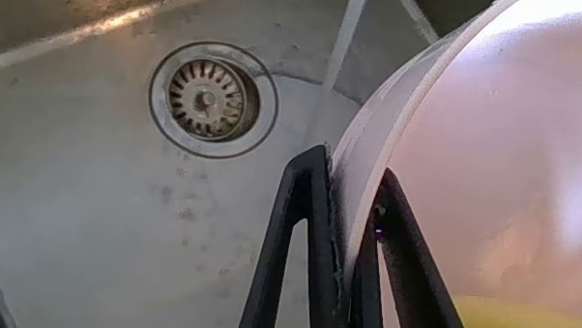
Pixel <142, 32> is how far from the camera? No need to be exact. Say it as you would aloud. fifty-three centimetres
What's the depth of pixel <53, 10> in this frame? No need to be exact. Say it as you would aloud. forty-seven centimetres
Check which of pixel <458, 193> and pixel <14, 278> is farther from the camera. pixel <14, 278>
Give me the range from the camera to pixel <556, 116>. No need to be exact. Say it as you would aloud. seventeen centimetres
How far is pixel <574, 282> from me, looking through this camera? No need to be exact. Say it as you would aloud. eighteen centimetres
What's the distance to pixel <95, 60> from the camera position? No need to be exact. Say it as you would aloud. fifty-one centimetres
How far is pixel <458, 193> from pixel <556, 116>? No need to be exact. Say it as you would aloud. three centimetres
What is the distance between pixel <574, 282> and pixel <53, 10>, measured point to point? No need to be exact. Say it as you would aloud. forty-two centimetres
